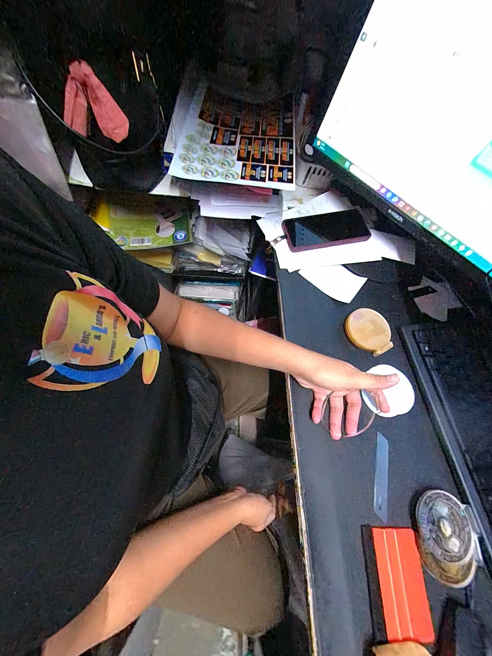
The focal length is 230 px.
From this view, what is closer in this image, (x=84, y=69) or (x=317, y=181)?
(x=84, y=69)

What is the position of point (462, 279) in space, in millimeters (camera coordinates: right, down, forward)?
(381, -85, 401)

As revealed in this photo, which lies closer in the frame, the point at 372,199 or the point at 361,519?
the point at 361,519

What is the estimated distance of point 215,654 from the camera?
26.52 inches

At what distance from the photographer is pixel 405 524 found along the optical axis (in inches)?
11.59

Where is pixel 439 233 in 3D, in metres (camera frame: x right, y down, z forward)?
(0.325, -0.158, 0.383)

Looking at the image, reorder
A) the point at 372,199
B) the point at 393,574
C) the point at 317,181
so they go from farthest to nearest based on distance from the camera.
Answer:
the point at 317,181, the point at 372,199, the point at 393,574

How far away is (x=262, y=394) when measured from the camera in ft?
1.763

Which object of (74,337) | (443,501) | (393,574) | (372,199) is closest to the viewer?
(74,337)

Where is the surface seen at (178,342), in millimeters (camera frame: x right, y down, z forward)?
(-105, 23, 354)

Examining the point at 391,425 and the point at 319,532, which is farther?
the point at 391,425

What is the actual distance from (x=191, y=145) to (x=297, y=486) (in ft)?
1.930

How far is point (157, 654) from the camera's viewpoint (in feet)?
2.193

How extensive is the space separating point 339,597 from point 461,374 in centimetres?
36.0

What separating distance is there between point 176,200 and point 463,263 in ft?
2.121

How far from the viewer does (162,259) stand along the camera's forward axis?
28.10 inches

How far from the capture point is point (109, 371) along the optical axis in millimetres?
187

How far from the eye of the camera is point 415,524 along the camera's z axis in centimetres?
29.4

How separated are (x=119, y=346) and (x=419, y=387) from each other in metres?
0.440

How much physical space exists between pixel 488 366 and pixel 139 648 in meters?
0.894

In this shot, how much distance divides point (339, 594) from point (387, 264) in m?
0.511

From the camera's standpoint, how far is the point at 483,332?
0.388 meters

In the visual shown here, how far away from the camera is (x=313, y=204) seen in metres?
0.497
